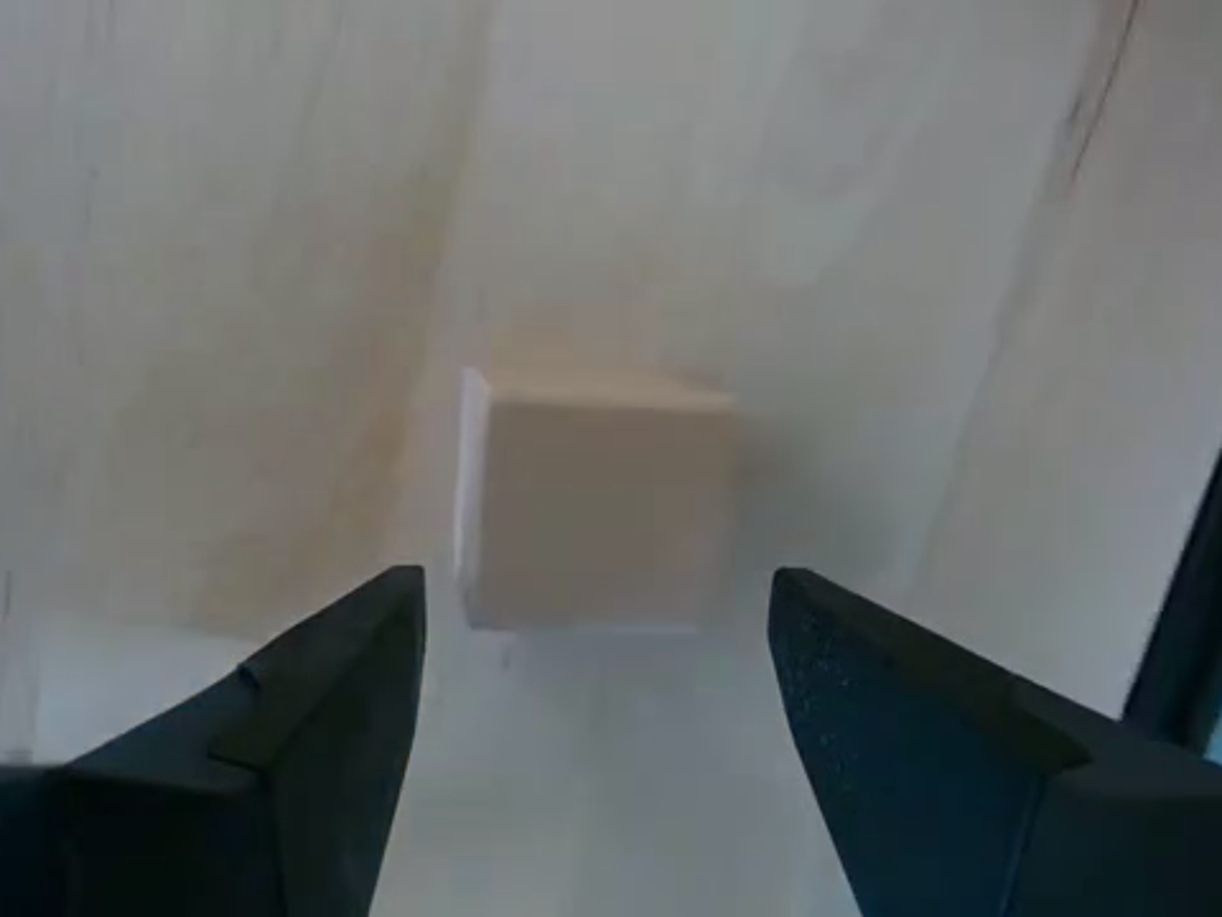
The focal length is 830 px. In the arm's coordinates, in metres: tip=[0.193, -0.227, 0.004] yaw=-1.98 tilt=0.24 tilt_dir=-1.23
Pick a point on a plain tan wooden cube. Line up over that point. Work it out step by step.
Plain tan wooden cube: pixel (594, 497)
Going straight down, the gripper lands at: (596, 588)
Error right in the picture ≈ 0.000 m
Error up in the picture ≈ 0.013 m
Picture right, in the arm's axes = (cos(yaw), sin(yaw)) = (cos(-1.98), sin(-1.98)) = (-0.398, -0.917)
Picture up, in the arm's axes = (-sin(yaw), cos(yaw)) = (0.917, -0.398)
Move = error right × picture right + error up × picture up = 0.000 × (-0.398, -0.917) + 0.013 × (0.917, -0.398) = (0.012, -0.005) m
Goal = tip + move = (0.193, -0.227) + (0.012, -0.005) = (0.205, -0.232) m
Length of the move = √(0.012² + (-0.005)²) = 0.013 m
Lined up already (within 0.02 m)? 0.013 < 0.02, so yes
